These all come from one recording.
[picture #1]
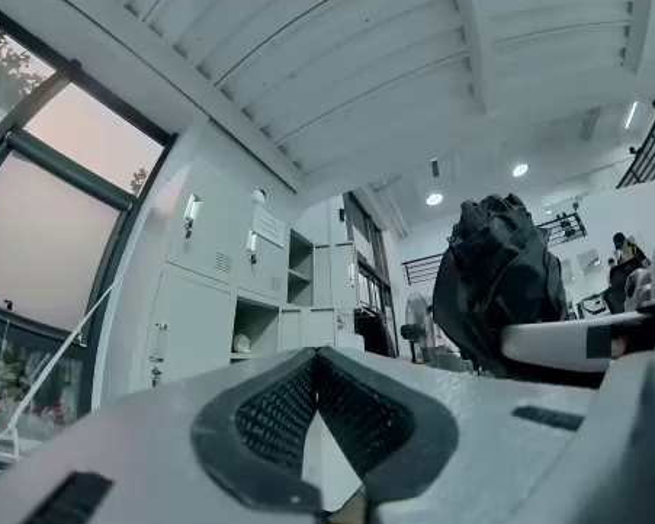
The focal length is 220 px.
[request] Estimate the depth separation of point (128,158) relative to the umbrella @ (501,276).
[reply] 88.4cm.
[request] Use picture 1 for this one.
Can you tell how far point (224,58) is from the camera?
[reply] 107.1cm.
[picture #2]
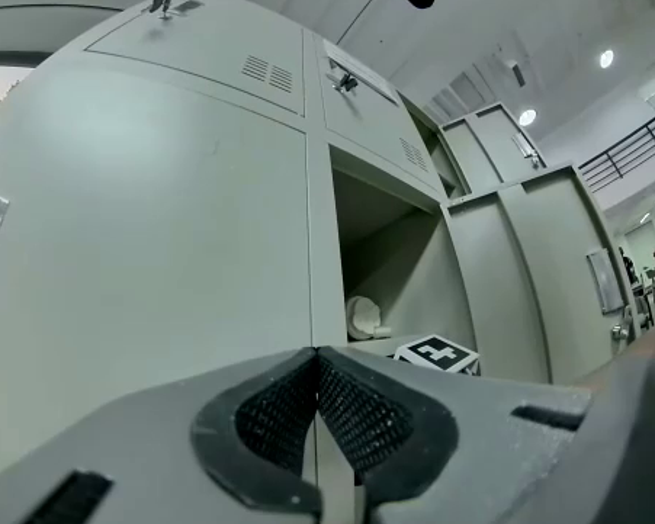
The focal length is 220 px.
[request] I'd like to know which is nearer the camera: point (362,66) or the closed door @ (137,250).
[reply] The closed door @ (137,250).
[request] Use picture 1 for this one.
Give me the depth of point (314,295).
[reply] 128.0cm.
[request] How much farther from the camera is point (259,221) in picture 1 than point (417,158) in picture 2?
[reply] 60.0cm.
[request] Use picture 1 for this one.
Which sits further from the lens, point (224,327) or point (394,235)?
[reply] Point (394,235).
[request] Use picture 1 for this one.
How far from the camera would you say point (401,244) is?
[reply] 679.1cm.
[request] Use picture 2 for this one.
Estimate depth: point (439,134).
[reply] 67.9cm.
